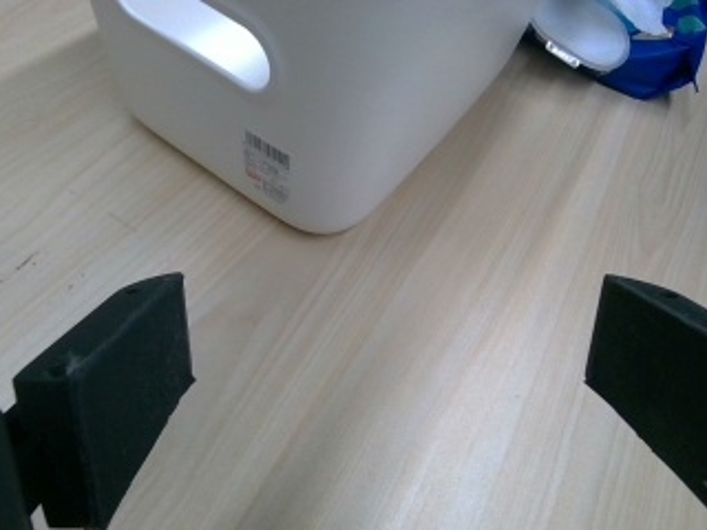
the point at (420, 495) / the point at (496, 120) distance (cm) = 25.7
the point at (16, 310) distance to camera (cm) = 21.5
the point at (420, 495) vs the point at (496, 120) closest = point at (420, 495)
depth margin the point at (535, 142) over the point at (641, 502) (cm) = 12.1
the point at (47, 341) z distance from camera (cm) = 21.0
